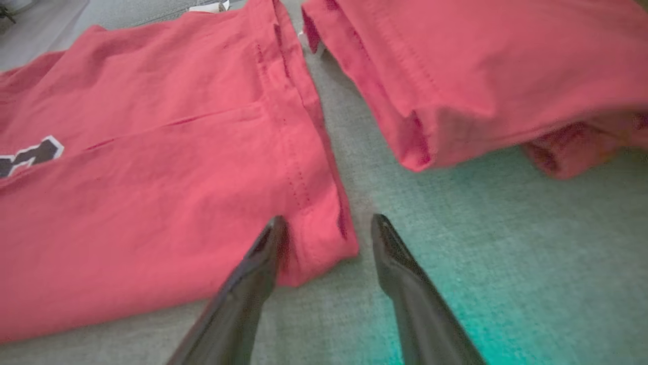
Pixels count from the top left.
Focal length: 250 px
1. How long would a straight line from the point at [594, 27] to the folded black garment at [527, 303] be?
The camera can't see the folded black garment from here.
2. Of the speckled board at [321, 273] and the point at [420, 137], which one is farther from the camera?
I don't see a speckled board.
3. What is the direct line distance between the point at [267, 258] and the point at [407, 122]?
2.5 inches.
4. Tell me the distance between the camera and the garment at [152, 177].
4.6 inches.
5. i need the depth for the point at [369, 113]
5.0 inches.
